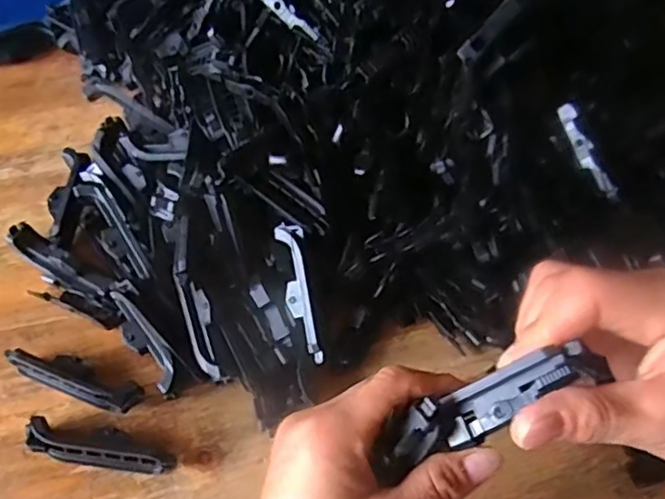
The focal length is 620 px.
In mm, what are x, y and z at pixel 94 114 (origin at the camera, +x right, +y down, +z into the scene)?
(-166, -91, 437)

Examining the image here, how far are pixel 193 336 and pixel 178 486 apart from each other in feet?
0.25

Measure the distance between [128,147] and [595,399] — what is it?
0.982ft

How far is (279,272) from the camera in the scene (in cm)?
33.9

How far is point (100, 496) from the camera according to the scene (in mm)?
296

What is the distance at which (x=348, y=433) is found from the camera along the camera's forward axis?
22.0 centimetres

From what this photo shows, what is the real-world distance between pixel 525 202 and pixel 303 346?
147mm

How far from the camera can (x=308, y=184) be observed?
0.34 meters

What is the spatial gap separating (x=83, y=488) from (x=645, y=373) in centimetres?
26.0

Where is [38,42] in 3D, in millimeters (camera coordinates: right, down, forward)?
(-214, -149, 462)

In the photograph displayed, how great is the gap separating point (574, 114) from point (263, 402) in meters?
0.24

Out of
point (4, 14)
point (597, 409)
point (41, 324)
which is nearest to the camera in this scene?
point (597, 409)

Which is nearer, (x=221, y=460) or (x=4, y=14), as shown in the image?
(x=221, y=460)

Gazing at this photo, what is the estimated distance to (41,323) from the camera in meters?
0.35

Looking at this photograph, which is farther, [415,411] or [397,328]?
[397,328]

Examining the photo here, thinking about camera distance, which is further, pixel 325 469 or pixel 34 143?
pixel 34 143

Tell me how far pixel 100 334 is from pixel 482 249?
8.68 inches

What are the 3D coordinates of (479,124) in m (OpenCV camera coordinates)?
(0.080, -0.067, 0.349)

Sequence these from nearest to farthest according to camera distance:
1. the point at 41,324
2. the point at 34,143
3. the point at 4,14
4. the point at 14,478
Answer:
the point at 14,478, the point at 41,324, the point at 34,143, the point at 4,14

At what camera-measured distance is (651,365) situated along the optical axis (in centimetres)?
22.3

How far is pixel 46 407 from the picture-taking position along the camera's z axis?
31.6cm

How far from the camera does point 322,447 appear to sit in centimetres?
21.7

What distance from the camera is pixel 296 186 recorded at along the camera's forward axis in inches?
13.29
